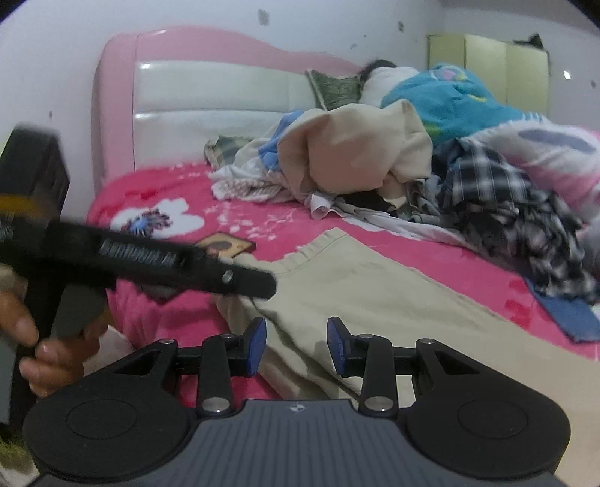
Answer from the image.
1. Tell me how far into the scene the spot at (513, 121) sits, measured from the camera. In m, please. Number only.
0.43
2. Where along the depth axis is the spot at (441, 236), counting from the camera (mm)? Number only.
485
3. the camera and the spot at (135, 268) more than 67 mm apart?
yes
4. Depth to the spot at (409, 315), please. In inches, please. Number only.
9
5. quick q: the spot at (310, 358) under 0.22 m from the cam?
yes
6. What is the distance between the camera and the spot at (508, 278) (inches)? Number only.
15
